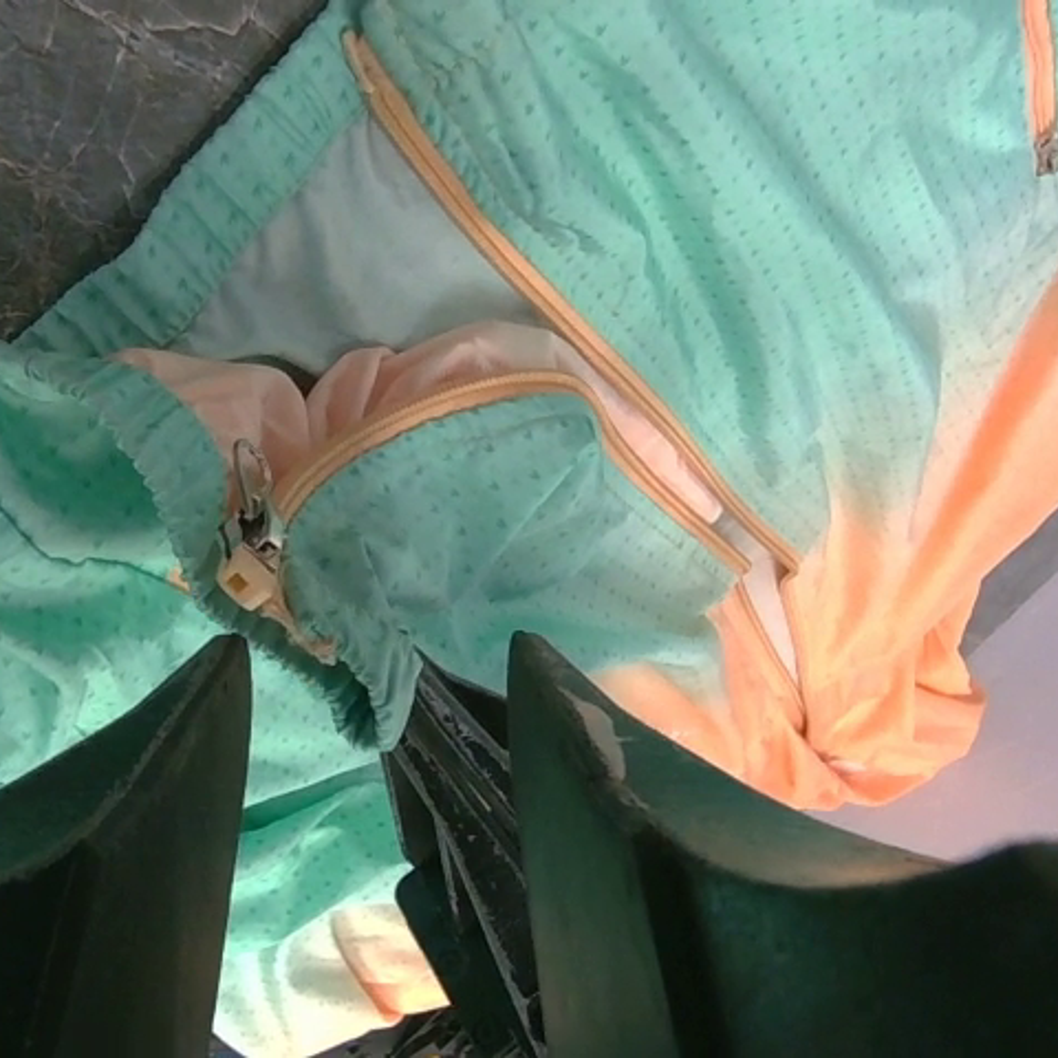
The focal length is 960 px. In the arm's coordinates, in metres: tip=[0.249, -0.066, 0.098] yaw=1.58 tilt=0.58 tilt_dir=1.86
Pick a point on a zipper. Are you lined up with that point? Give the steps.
Zipper: at (1043, 76)
Where the gripper would land: (262, 513)
Error right in the image ≈ 0.306 m
Error up in the image ≈ 0.018 m
Image right, in the arm's axes = (cos(yaw), sin(yaw)) = (cos(1.58), sin(1.58)) = (-0.009, 1.000)
Image up, in the arm's axes = (-sin(yaw), cos(yaw)) = (-1.000, -0.009)
Move = error right × image right + error up × image up = 0.306 × (-0.009, 1.000) + 0.018 × (-1.000, -0.009) = (-0.021, 0.306) m
Target = tip + move = (0.249, -0.066) + (-0.021, 0.306) = (0.228, 0.240) m
Length of the move = √((-0.021)² + 0.306²) = 0.307 m
Lined up (within 0.02 m)? 0.307 ≥ 0.02, so no
